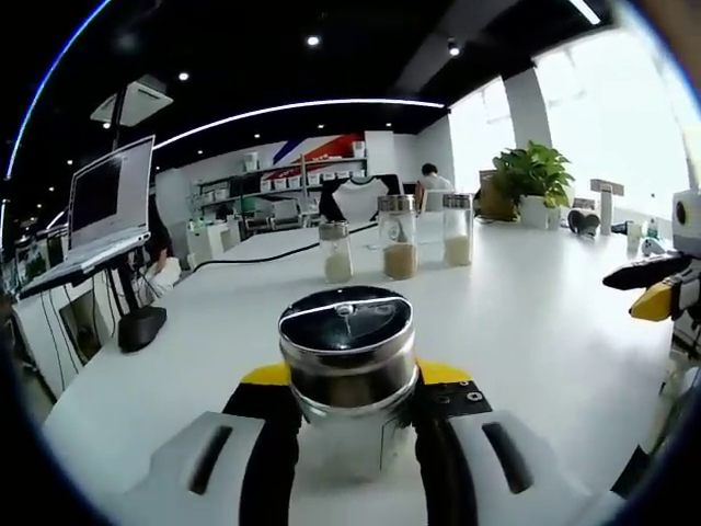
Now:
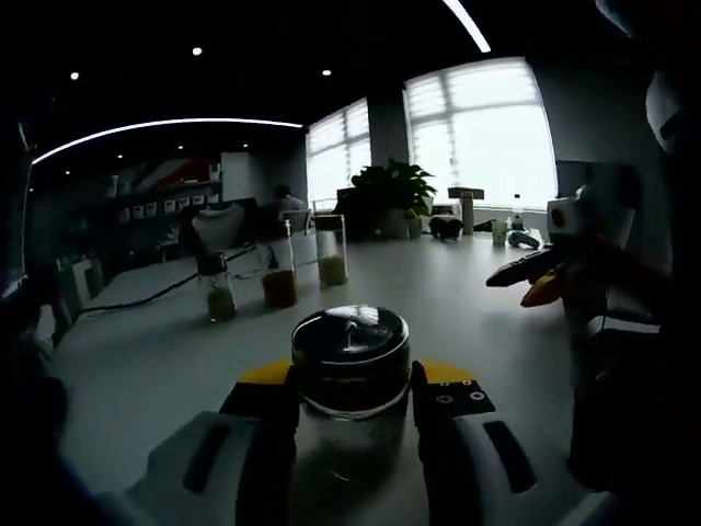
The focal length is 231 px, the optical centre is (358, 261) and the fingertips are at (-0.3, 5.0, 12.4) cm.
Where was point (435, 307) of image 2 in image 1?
[555, 305]
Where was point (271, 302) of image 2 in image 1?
[387, 273]
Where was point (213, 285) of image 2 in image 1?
[332, 251]
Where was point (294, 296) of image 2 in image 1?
[410, 270]
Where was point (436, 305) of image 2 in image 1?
[557, 303]
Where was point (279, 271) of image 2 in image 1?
[401, 244]
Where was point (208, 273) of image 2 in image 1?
[328, 240]
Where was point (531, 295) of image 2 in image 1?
[641, 303]
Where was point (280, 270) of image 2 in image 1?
[403, 243]
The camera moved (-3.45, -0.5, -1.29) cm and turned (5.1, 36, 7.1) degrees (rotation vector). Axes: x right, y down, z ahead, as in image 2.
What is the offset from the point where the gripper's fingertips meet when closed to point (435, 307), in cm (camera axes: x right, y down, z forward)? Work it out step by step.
Match in image 1: (555, 305)
Lens distortion: too large to triangulate
Depth ~ 30.0 cm
Right of the camera ~ 10.5 cm
Down from the camera ~ 6.3 cm
From the fingertips = (right, down, depth) - fingertips = (10.5, 6.3, 30.0) - (-0.3, 5.0, 12.4) = (10.8, 1.3, 17.6) cm
Would the fingertips close on that exact spot? no
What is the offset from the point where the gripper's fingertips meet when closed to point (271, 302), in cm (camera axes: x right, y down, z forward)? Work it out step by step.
Match in image 1: (387, 273)
Lens distortion: too large to triangulate
Depth ~ 31.2 cm
Right of the camera ~ -12.7 cm
Down from the camera ~ 6.0 cm
From the fingertips = (right, down, depth) - fingertips = (-12.7, 6.0, 31.2) - (-0.3, 5.0, 12.4) = (-12.4, 1.0, 18.8) cm
Would the fingertips close on that exact spot? no
